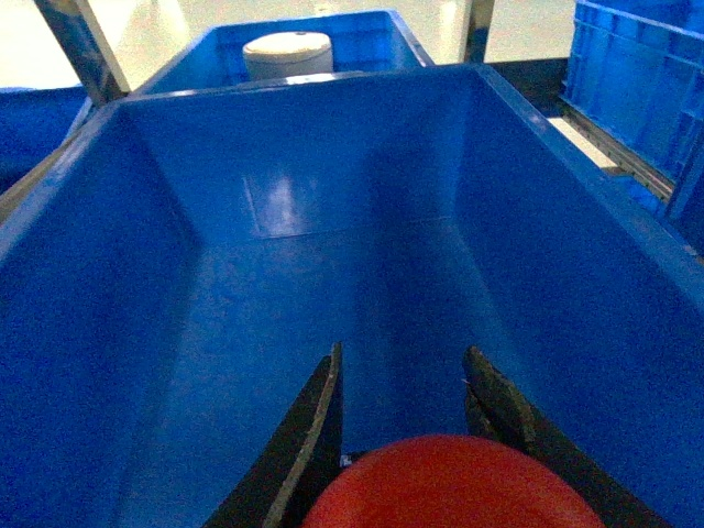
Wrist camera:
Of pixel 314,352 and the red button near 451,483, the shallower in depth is the red button near 451,483.
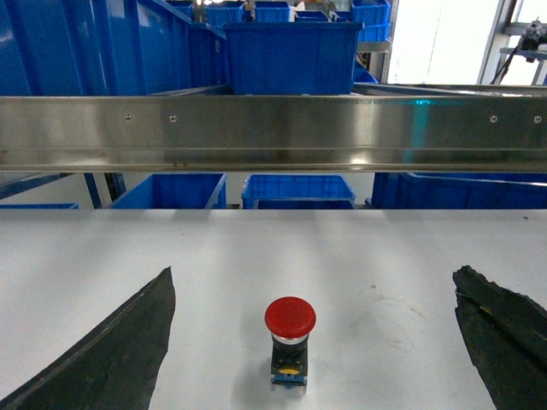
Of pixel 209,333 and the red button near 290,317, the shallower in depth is the red button near 290,317.
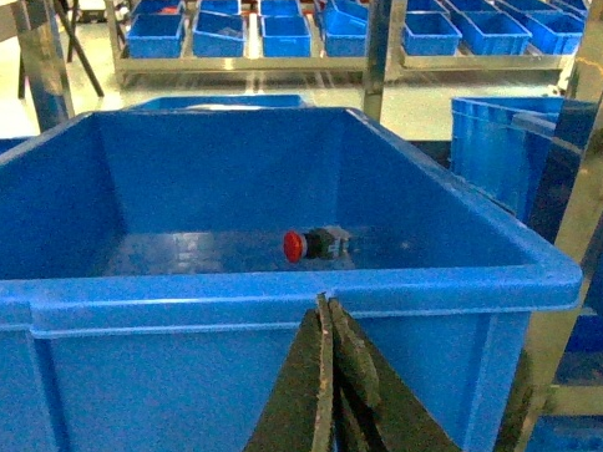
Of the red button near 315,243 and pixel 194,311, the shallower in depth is pixel 194,311.
